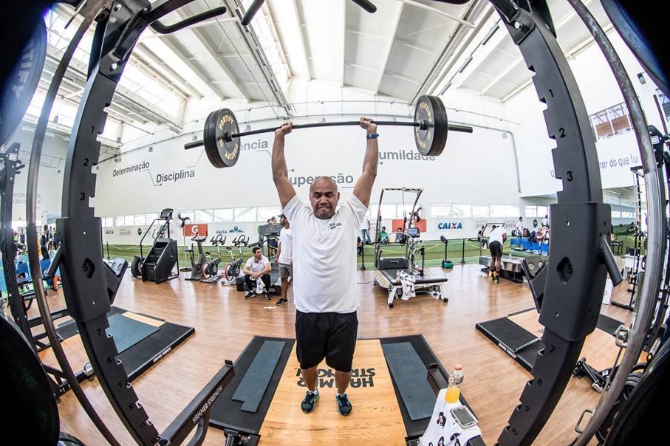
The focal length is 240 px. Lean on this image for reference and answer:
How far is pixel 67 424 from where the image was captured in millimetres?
1798

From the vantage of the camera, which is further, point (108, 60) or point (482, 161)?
point (482, 161)

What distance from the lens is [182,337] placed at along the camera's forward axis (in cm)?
295

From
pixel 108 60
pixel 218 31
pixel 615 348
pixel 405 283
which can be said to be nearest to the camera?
pixel 108 60

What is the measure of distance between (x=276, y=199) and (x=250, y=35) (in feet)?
19.4

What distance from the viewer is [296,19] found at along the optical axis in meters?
7.05

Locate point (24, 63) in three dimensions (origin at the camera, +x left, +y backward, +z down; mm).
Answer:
(851, -658, -437)

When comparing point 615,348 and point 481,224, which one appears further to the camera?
point 481,224

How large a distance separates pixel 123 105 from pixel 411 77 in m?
11.7

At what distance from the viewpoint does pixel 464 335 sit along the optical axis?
294cm

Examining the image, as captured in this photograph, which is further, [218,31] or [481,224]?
[481,224]

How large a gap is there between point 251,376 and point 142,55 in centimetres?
1118

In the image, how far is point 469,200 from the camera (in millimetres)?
11391

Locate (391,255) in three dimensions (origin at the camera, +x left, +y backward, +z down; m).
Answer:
(-2.09, -8.75, 1.18)

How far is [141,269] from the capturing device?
5.89 meters

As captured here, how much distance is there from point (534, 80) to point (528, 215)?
1481cm

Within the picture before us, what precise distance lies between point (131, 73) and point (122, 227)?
912 cm

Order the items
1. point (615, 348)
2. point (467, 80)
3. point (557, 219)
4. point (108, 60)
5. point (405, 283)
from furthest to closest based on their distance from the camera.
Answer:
point (467, 80)
point (405, 283)
point (615, 348)
point (108, 60)
point (557, 219)

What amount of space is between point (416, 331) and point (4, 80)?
3564mm

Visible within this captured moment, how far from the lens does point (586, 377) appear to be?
2143 mm

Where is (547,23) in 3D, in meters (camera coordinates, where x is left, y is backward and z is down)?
(-0.81, -0.91, -0.76)

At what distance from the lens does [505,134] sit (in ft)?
40.0

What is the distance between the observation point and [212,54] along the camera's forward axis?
7.94 m
